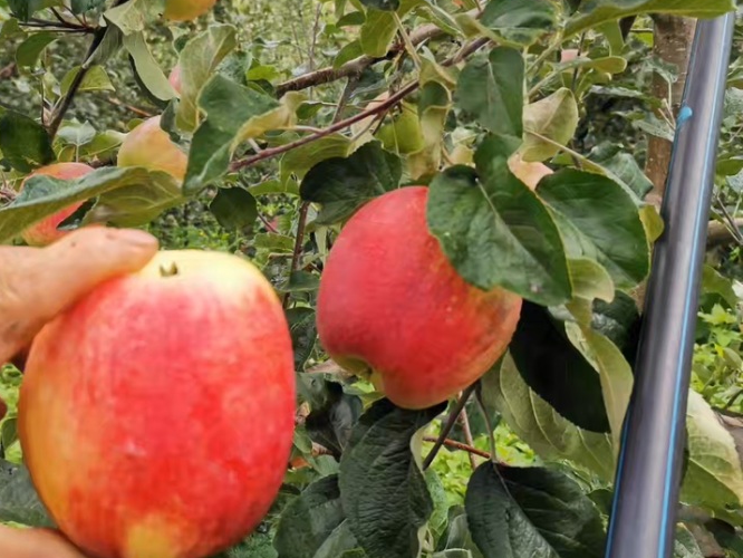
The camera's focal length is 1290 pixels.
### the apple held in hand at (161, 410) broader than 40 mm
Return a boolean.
True

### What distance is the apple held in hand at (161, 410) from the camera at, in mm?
390 mm.

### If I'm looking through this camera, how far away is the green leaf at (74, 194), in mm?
403 mm.

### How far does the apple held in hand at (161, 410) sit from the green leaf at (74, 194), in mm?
73 mm.

